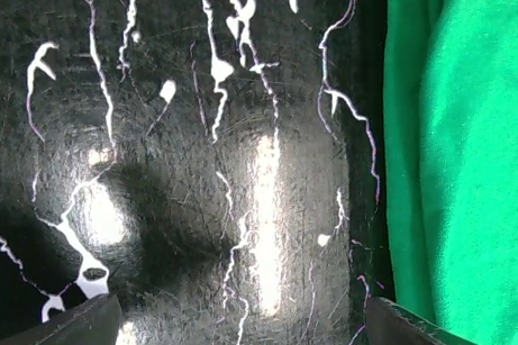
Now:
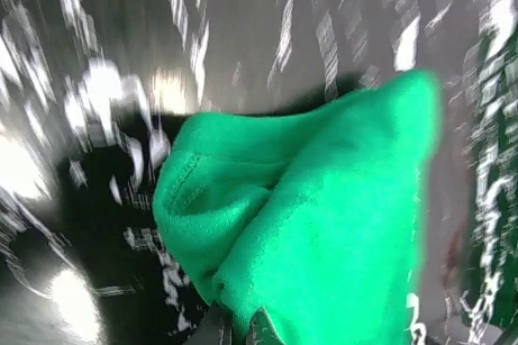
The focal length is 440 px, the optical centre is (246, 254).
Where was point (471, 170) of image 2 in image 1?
out of view
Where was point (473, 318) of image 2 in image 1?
out of view
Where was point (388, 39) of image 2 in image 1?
out of view
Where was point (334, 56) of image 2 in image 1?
out of view
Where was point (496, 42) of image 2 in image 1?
out of view
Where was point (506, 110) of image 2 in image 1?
out of view
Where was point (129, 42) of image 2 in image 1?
out of view
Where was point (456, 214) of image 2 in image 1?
out of view
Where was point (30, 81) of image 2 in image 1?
out of view
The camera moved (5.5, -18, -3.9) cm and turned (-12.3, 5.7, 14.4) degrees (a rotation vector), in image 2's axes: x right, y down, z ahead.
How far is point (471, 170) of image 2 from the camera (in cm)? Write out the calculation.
Same point in image 1: out of view, so can't triangulate
Depth by eye ≈ 35.6 cm
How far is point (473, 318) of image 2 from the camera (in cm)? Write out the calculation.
Same point in image 1: out of view, so can't triangulate
Depth by eye ≈ 44.9 cm
